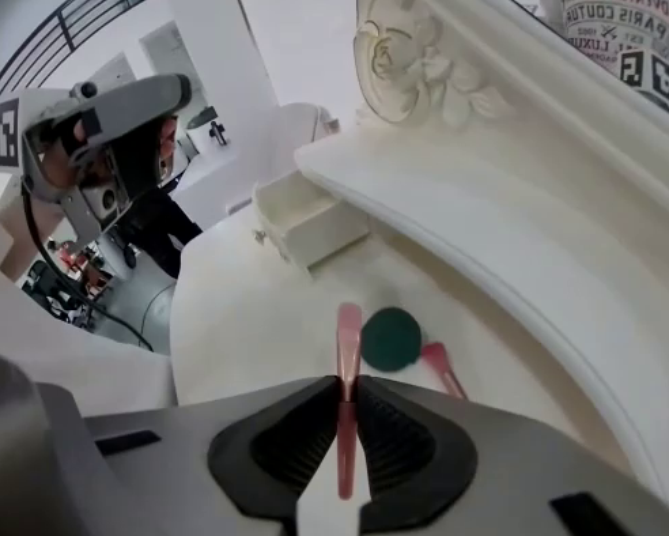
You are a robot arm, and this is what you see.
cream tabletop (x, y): x=238, y=323
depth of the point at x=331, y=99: 40.8 cm
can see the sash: No
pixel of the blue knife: Blue knife not visible
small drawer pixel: x=312, y=227
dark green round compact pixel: x=389, y=338
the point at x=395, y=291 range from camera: 20.7 cm
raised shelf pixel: x=454, y=216
